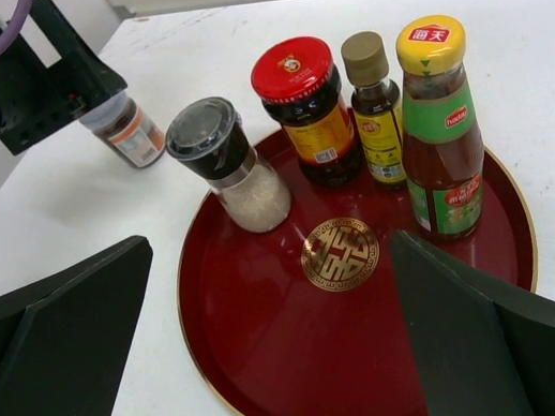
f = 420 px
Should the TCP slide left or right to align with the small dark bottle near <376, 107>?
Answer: Right.
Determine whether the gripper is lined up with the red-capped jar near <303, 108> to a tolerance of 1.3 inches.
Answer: No.
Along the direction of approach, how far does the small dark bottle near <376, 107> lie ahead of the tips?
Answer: 6.3 inches.
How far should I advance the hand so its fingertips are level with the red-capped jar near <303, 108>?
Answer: 6.7 inches.
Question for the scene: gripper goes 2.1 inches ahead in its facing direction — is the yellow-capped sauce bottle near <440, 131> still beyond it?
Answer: Yes.
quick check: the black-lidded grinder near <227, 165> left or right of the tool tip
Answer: Left.
